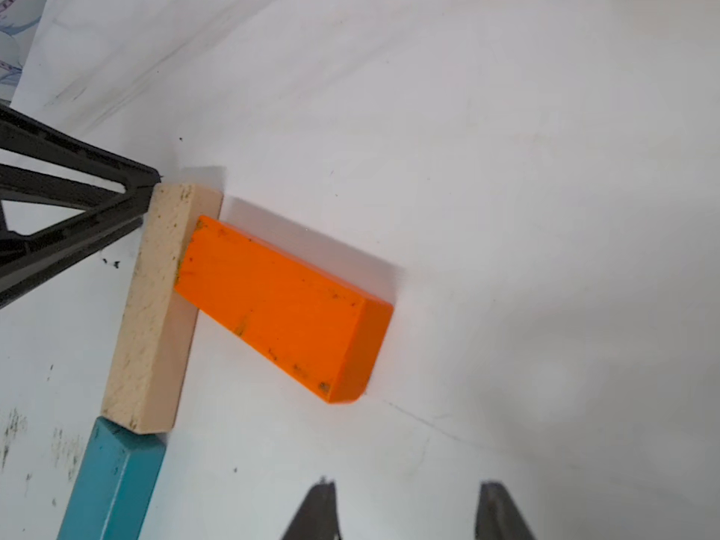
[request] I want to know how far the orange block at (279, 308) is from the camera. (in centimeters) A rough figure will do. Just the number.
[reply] 15
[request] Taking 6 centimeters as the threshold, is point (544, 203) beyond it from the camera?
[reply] Yes.
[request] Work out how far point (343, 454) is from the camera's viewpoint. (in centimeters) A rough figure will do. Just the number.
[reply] 15
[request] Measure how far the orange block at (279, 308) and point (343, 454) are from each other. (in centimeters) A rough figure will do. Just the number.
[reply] 4
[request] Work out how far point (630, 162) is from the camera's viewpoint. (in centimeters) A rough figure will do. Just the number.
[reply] 11
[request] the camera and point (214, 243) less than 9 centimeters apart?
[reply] No.
